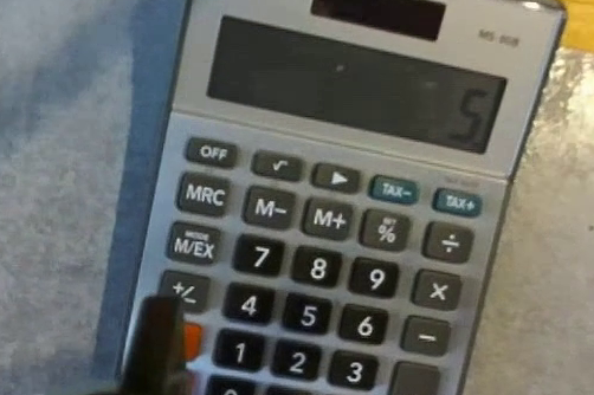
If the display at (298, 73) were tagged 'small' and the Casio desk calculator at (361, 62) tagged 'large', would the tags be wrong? no
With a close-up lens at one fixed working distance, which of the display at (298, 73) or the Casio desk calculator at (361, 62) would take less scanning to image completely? the display
